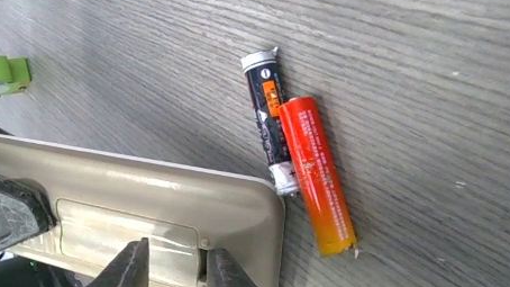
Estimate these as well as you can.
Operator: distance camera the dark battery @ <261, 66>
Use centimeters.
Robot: 13.9 centimeters.
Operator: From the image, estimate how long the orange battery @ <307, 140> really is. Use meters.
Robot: 0.043 meters.
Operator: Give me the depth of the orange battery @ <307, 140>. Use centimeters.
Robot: 12.9 centimeters.
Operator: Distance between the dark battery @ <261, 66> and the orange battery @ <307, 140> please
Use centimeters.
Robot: 2.7 centimeters.
